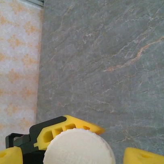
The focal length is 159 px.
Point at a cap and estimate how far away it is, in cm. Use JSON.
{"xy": [79, 162], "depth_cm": 8.9}
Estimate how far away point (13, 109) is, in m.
0.68
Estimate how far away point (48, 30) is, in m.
0.61
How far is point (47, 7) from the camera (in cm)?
62.4
